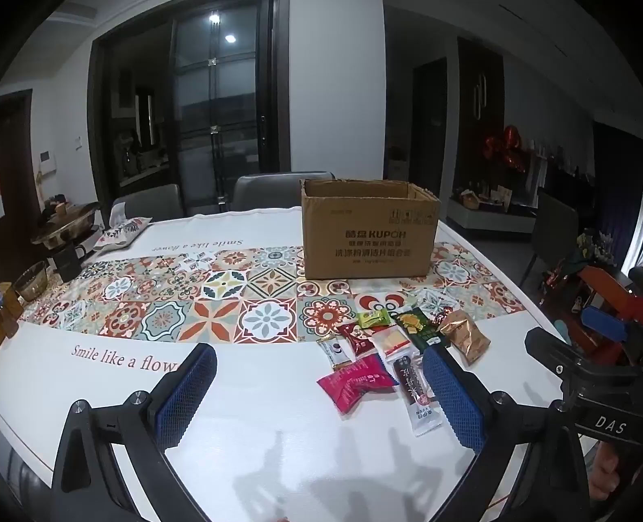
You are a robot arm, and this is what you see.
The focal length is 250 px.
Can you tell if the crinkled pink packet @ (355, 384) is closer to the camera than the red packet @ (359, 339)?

yes

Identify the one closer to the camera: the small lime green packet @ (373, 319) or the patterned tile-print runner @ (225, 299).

Pretty sure it's the small lime green packet.

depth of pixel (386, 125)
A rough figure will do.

About 140 centimeters from the camera.

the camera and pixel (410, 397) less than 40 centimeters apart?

yes

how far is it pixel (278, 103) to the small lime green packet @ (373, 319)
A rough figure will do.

Straight line: 143 centimeters.

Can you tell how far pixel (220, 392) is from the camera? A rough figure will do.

It's 25 centimeters away.

